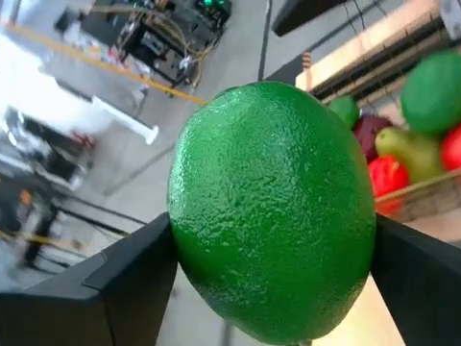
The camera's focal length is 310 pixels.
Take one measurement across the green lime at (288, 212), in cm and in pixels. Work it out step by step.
Physical size ≈ 6.0 cm
Endpoints: (172, 232), (373, 198)
Size in the image = √((373 - 172)² + (232 - 198)²) = 204 px
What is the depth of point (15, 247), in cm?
223.4
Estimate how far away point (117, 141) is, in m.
5.564
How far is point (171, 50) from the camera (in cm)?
444.4
